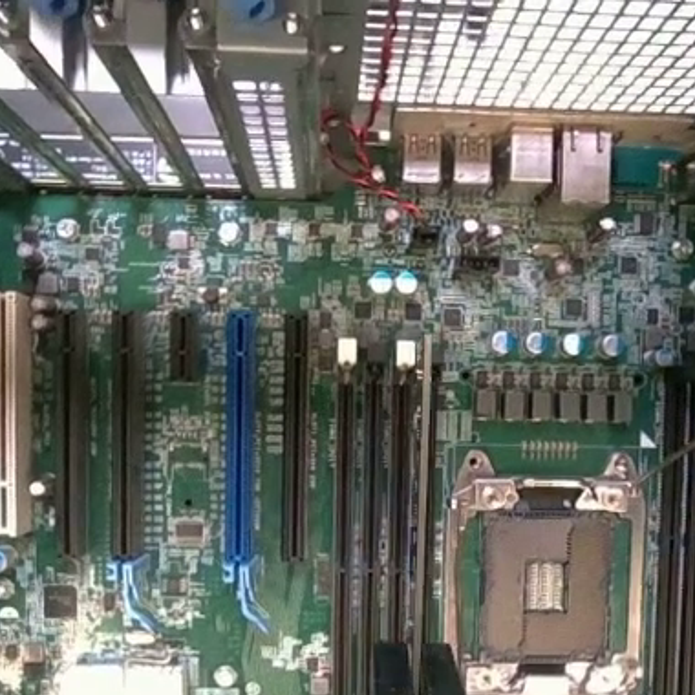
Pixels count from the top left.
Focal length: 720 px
Measured across, the square processor socket @ (x=547, y=562) comes to 4.9 cm.
From where the picture was taken, the square processor socket @ (x=547, y=562) is about 27.4 cm away.
